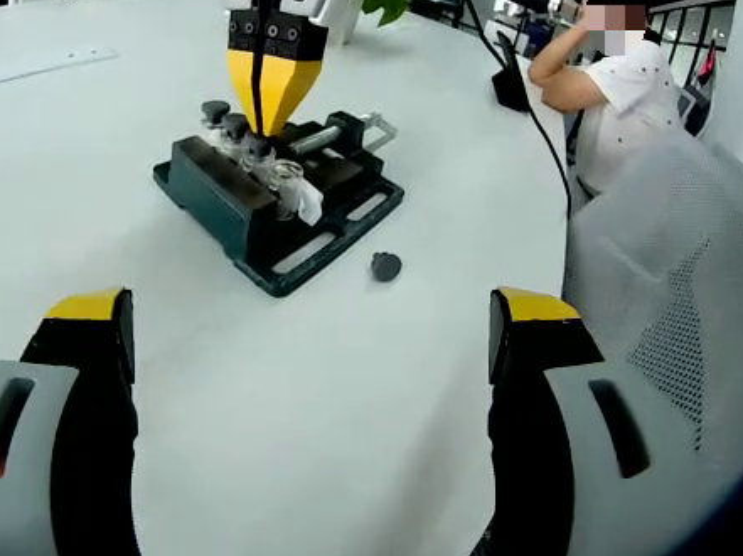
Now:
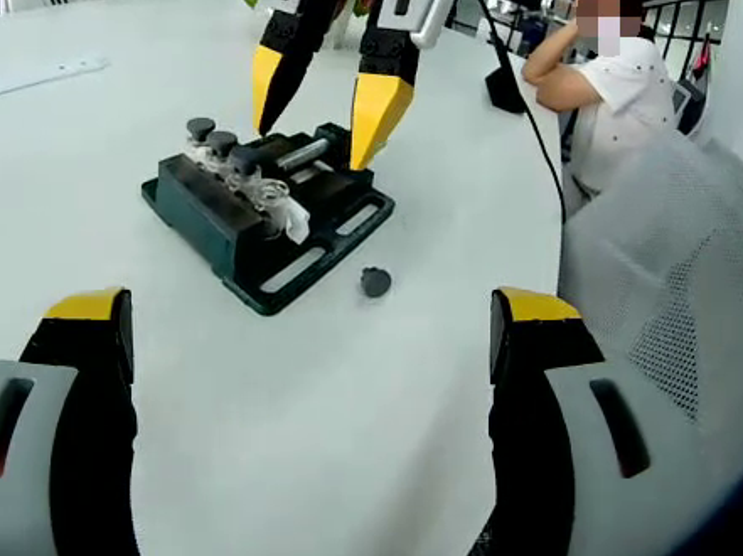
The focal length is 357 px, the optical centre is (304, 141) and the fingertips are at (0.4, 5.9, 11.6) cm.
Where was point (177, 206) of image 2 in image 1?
[190, 187]
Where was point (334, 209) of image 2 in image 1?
[344, 196]
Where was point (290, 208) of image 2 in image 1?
[304, 189]
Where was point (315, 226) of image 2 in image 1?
[327, 210]
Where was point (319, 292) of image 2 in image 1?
[330, 275]
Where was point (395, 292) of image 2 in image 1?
[405, 278]
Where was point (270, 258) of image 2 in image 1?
[282, 240]
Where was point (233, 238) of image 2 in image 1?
[247, 217]
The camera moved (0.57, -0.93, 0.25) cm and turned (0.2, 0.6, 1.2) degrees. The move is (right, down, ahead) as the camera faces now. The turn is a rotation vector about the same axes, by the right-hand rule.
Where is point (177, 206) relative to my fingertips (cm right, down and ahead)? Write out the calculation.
In image 1: (190, 187)
Lens distortion: too large to triangulate
Depth: about 20.4 cm
Right of the camera: about -7.7 cm
Down from the camera: about 4.0 cm
From the fingertips = (right, down, depth) - fingertips = (-7.7, 4.0, 20.4) - (0.4, 5.9, 11.6) = (-8.1, -1.9, 8.8) cm
Is that point where the fingertips would close? no
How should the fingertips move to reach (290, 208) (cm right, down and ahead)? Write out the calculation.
In image 1: (304, 189)
Lens distortion: small
With the camera's turn undone = (304, 189) rotated by (-0.2, -0.6, -1.2) degrees = (301, 190)
Parallax in y = 190 - 208 = -18 px
Pixels from centre = 190 - 141 = 49 px
Depth = (focal length * move down - pixels from centre * move ahead) / parallax = (357 * (-0.93) - 49 * 0.25) / (-18) = (-332.01 - 12.25) / (-18) = -344.26 / (-18) = 19.1 cm
Right of the camera = (x - centre x) * depth / focal length = (290 - 304) * 19.1 / 357 = -0.7 cm
Down from the camera = (y - centre y) * depth / focal length = (208 - 141) * 19.1 / 357 = 3.6 cm
From the fingertips = (right, down, depth) - fingertips = (-0.7, 3.6, 19.1) - (0.4, 5.9, 11.6) = (-1.1, -2.3, 7.5) cm
Is that point where the fingertips would close? no
